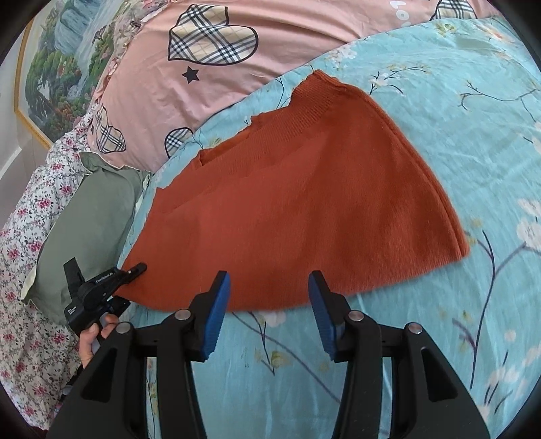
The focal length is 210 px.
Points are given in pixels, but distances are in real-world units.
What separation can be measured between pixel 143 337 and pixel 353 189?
0.164m

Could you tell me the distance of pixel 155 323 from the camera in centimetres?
25.2

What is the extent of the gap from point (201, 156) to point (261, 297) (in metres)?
0.330

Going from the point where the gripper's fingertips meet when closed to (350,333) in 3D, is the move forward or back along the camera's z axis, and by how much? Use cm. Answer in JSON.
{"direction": "back", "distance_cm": 5.9}

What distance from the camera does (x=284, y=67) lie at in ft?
1.135

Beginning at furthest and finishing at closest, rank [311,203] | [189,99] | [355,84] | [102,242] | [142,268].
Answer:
1. [102,242]
2. [189,99]
3. [142,268]
4. [355,84]
5. [311,203]

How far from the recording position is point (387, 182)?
5.31 inches

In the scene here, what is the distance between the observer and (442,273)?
8.9 centimetres

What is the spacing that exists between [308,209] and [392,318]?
10.9 centimetres

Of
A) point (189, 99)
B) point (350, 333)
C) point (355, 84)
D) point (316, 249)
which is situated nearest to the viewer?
point (350, 333)

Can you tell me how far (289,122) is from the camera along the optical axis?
263 millimetres

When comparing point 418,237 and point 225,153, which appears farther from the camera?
point 225,153

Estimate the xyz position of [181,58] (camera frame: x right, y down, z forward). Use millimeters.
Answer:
(-192, -361, 322)

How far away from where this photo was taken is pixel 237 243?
0.206 m

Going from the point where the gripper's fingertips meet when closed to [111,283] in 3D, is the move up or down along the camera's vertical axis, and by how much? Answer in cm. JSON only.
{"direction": "down", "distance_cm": 5.4}

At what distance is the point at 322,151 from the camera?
0.201 metres

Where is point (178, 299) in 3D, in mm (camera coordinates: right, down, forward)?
(-109, 94, 226)

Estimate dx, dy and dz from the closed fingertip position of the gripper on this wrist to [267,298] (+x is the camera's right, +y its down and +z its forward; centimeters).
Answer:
(-0.2, 2.7, 3.7)

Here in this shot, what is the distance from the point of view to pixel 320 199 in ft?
0.561

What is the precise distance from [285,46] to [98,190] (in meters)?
0.701

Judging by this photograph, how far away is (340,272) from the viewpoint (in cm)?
13.4

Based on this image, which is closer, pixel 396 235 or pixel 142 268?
pixel 396 235

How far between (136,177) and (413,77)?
0.784m

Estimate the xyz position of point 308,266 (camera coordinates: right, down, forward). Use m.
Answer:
(0.031, 0.034, 0.153)

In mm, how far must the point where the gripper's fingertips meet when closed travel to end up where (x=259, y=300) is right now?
52

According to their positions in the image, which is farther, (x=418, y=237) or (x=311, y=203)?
(x=311, y=203)

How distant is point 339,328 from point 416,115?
21.7cm
